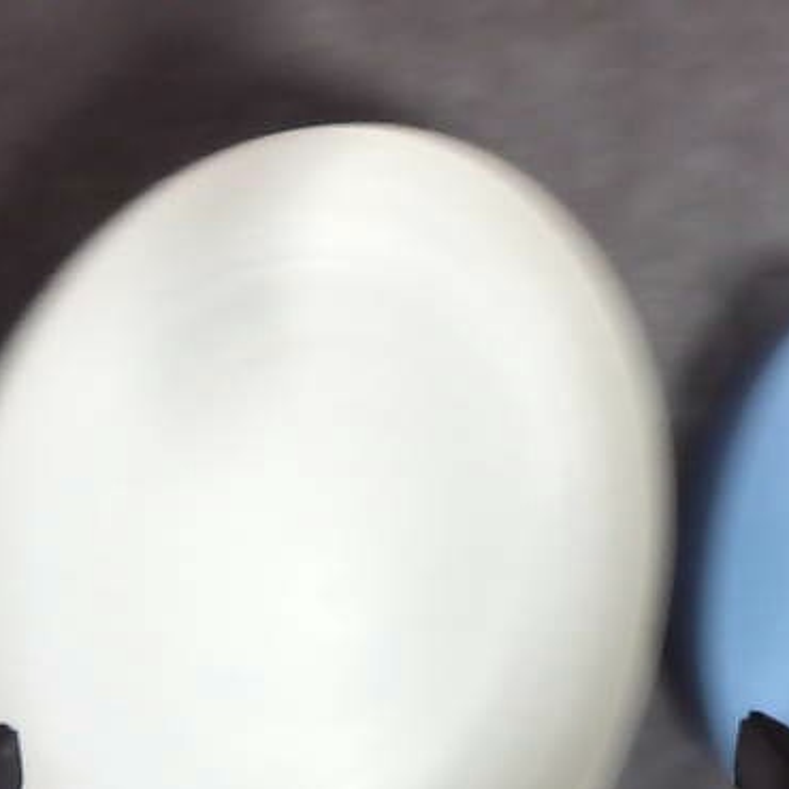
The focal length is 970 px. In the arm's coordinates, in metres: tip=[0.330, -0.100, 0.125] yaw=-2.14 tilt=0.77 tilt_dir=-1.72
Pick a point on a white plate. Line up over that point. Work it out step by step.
White plate: at (297, 566)
Where the gripper would land: (67, 634)
Error right in the image ≈ 0.057 m
Error up in the image ≈ 0.009 m
Image right, in the arm's axes = (cos(yaw), sin(yaw)) = (cos(-2.14), sin(-2.14)) = (-0.539, -0.842)
Image up, in the arm's axes = (-sin(yaw), cos(yaw)) = (0.842, -0.539)
Move = error right × image right + error up × image up = 0.057 × (-0.539, -0.842) + 0.009 × (0.842, -0.539) = (-0.023, -0.053) m
Goal = tip + move = (0.330, -0.100) + (-0.023, -0.053) = (0.307, -0.153) m
Length of the move = √((-0.023)² + (-0.053)²) = 0.058 m
Lined up already (within 0.02 m)? 0.058 ≥ 0.02, so no
